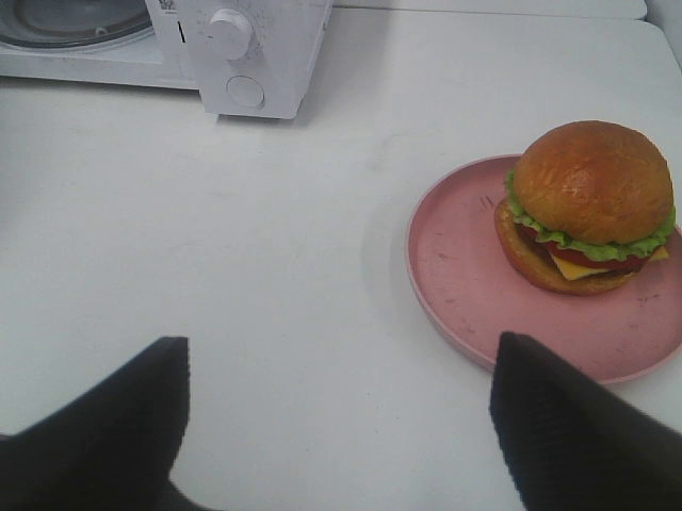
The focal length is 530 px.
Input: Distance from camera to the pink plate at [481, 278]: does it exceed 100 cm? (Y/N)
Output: N
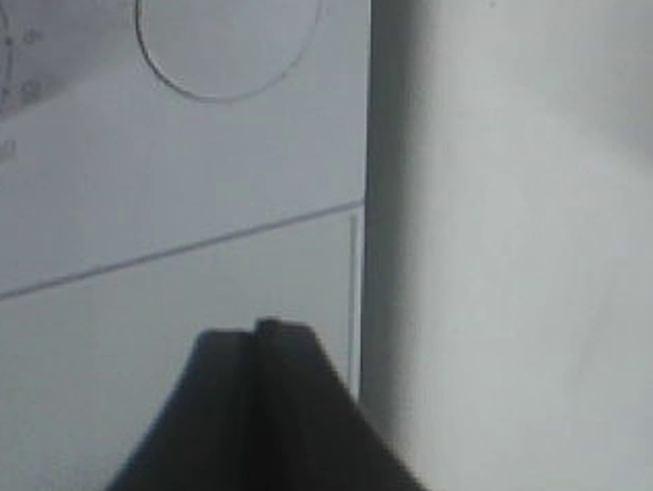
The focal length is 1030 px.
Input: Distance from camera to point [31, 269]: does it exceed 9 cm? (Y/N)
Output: Y
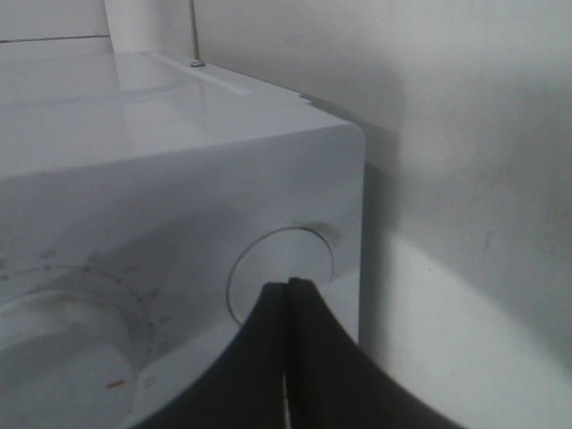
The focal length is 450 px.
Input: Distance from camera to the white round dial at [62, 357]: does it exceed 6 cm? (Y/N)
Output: Y
